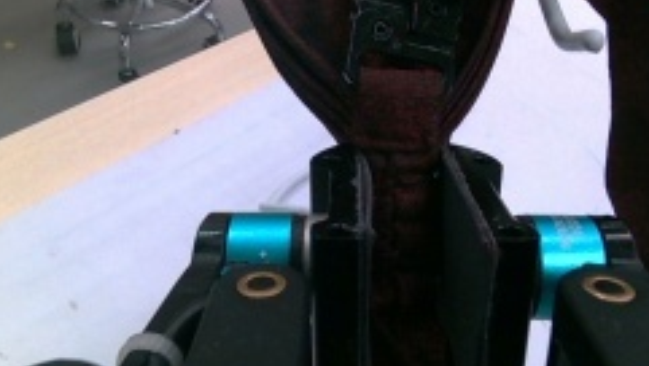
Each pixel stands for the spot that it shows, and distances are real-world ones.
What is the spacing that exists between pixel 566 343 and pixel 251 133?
303mm

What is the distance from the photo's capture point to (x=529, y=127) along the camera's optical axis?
1.283 ft

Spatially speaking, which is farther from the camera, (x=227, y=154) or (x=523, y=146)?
(x=523, y=146)

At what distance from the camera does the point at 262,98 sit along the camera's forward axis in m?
0.378

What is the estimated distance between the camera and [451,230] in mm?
95

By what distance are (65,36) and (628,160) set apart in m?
1.371

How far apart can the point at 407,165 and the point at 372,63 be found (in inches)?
0.81

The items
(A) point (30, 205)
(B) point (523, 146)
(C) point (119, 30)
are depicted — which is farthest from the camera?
(C) point (119, 30)

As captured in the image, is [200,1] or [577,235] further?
[200,1]

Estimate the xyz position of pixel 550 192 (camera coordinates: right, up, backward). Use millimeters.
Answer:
(140, -6, -357)

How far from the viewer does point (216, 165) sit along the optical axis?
340 millimetres

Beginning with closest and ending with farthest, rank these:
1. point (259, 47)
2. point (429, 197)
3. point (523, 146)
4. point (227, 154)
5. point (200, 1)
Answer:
point (429, 197) → point (227, 154) → point (523, 146) → point (259, 47) → point (200, 1)

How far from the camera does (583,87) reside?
42.4cm

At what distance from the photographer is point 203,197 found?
32.5cm

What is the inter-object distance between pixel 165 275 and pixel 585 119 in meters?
0.298

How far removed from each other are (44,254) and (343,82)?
0.780 ft

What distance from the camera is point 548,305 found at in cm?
8.0

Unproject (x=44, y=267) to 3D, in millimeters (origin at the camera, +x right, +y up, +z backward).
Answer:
(-136, -41, -289)

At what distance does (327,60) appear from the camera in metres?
0.111

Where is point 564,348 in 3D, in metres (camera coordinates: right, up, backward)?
(0.029, -0.020, -0.070)

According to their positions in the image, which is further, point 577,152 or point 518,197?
point 577,152

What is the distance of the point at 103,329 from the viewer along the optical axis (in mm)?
274
